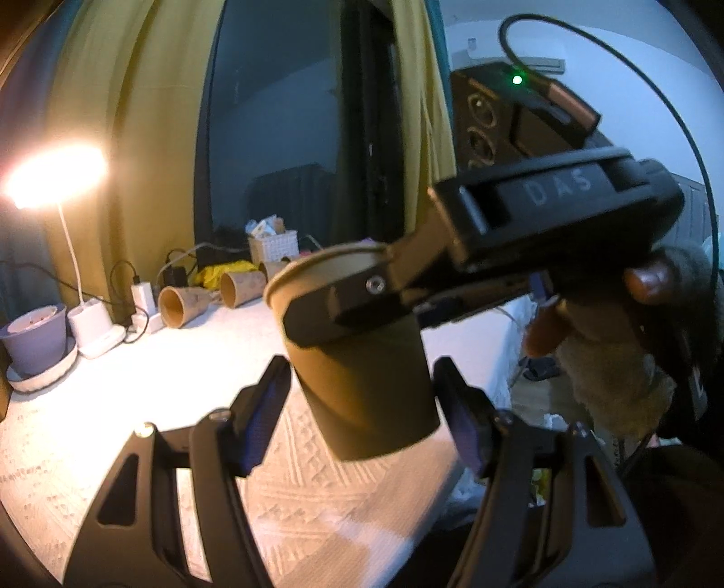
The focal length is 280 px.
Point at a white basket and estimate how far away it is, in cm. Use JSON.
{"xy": [272, 248], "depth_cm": 60.3}
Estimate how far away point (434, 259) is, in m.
0.06
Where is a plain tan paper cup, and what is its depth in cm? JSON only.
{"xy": [237, 286], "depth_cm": 48.1}
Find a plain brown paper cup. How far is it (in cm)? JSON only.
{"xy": [179, 305], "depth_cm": 42.8}
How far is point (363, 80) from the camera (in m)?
1.03
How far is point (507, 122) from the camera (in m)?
0.09
